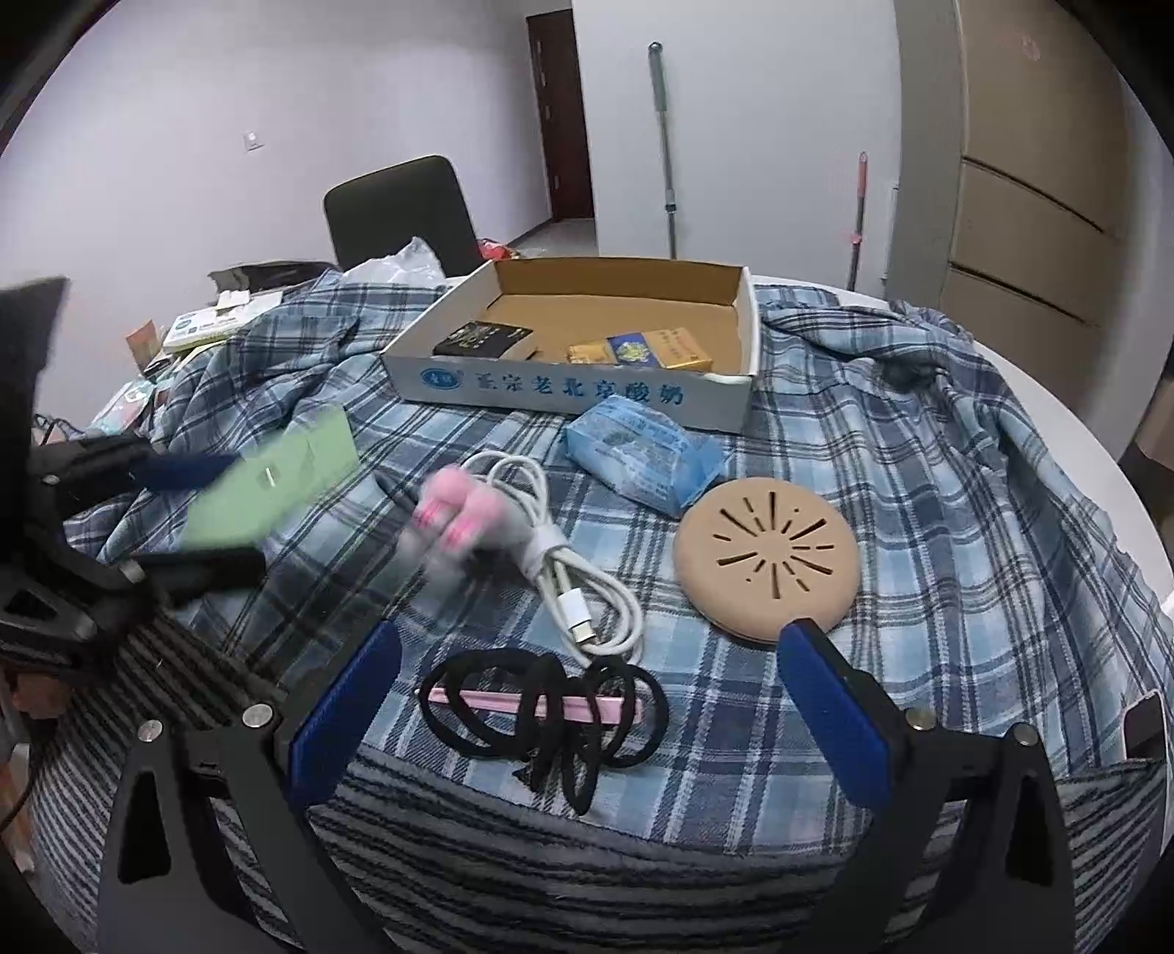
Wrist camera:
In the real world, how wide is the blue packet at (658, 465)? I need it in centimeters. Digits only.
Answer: 4.4
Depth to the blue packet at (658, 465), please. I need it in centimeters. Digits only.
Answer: 20.6
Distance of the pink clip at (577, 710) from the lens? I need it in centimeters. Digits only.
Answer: 13.4
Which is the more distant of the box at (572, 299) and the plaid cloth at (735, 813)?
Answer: box
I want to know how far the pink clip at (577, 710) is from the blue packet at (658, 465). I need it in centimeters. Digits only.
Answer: 11.6
